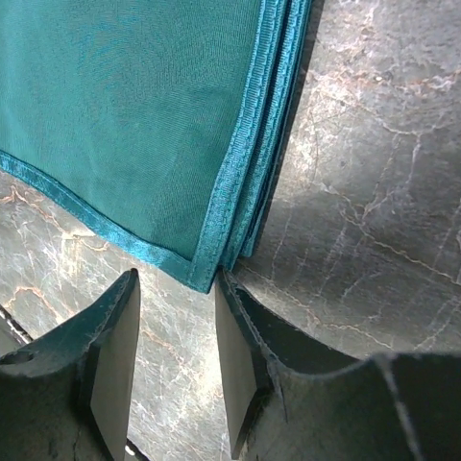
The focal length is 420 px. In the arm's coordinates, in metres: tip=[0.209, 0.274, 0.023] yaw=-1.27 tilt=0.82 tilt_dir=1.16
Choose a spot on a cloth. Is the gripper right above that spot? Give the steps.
Cloth: at (116, 98)
Spot straight below the gripper: (191, 270)
Error right in the picture ≈ -0.039 m
Error up in the picture ≈ 0.059 m
Picture right, in the arm's axes = (cos(yaw), sin(yaw)) = (cos(-1.27), sin(-1.27)) = (0.296, -0.955)
Picture up, in the arm's axes = (-sin(yaw), cos(yaw)) = (0.955, 0.296)
Move = error right · picture right + error up · picture up = -0.039 · (0.296, -0.955) + 0.059 · (0.955, 0.296) = (0.045, 0.055) m
Target = tip + move = (0.209, 0.274) + (0.045, 0.055) = (0.254, 0.329) m
Distance to move = √(0.045² + 0.055²) = 0.071 m
Lined up (within 0.02 m)? 0.071 ≥ 0.02, so no
